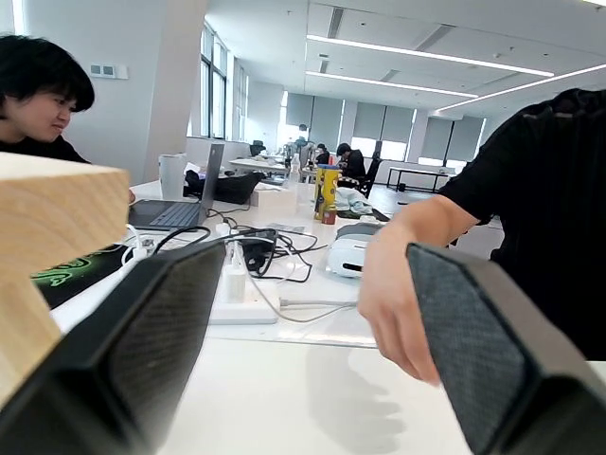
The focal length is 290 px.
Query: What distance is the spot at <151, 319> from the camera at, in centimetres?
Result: approximately 6.3 centimetres
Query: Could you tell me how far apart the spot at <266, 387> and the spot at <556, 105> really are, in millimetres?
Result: approximately 659 millimetres
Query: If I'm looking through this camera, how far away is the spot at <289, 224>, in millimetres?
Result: approximately 984 millimetres
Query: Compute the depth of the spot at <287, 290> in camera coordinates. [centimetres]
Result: approximately 52.0 centimetres
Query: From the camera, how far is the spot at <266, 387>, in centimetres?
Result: approximately 30.3 centimetres
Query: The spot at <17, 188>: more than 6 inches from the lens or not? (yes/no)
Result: no
